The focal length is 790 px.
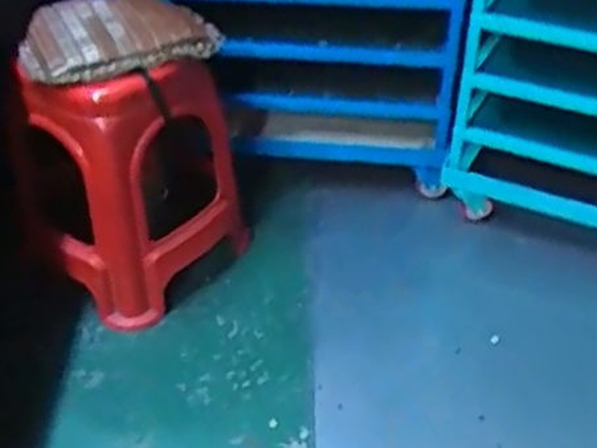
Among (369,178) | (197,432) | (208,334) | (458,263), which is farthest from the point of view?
(369,178)

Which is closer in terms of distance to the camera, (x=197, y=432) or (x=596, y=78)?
(x=197, y=432)

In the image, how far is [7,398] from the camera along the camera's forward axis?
1.543 metres

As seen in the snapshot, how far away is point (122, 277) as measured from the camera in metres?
1.486

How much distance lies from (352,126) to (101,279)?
722 millimetres

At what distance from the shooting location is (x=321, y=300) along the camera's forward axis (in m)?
1.541

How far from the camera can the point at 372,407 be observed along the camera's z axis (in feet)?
4.401

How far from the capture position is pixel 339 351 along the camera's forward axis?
143.3cm

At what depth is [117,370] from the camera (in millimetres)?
1400

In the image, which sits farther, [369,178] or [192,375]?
[369,178]

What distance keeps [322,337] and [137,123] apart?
51.3 cm

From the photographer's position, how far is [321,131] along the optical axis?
1854mm

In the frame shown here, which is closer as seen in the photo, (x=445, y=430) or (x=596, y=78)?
(x=445, y=430)

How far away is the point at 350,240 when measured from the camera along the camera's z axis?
1.673 metres

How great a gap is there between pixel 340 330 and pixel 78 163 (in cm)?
57.2

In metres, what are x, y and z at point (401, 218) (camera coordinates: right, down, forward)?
(0.228, -0.013, 1.767)

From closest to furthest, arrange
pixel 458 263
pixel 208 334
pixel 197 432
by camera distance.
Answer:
1. pixel 197 432
2. pixel 208 334
3. pixel 458 263

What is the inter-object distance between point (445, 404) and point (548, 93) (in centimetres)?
63.0

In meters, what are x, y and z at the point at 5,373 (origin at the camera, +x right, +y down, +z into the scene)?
(-0.589, 0.300, 1.579)

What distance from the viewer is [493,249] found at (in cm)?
162.9

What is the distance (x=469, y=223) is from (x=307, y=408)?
561 mm

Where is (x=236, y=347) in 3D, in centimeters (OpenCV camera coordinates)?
(-11.1, 22.0, 141.0)

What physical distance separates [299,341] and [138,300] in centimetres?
31.8
